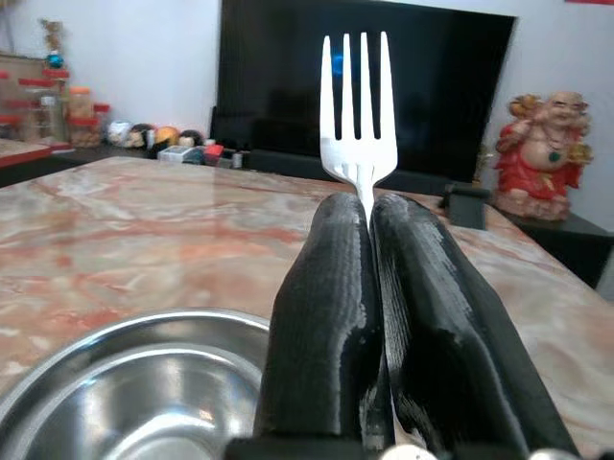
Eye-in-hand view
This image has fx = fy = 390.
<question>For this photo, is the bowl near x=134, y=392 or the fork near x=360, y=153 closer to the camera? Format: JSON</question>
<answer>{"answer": "fork"}</answer>
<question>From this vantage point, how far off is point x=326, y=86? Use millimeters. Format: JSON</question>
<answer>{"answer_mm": 135}</answer>
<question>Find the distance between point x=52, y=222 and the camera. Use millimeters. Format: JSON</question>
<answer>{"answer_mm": 510}</answer>
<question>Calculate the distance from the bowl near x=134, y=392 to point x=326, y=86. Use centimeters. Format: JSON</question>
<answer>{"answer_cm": 19.5}</answer>
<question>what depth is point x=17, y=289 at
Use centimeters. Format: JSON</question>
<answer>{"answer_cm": 35.9}</answer>
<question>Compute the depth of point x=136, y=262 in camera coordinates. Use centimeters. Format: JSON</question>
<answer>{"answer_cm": 43.1}</answer>
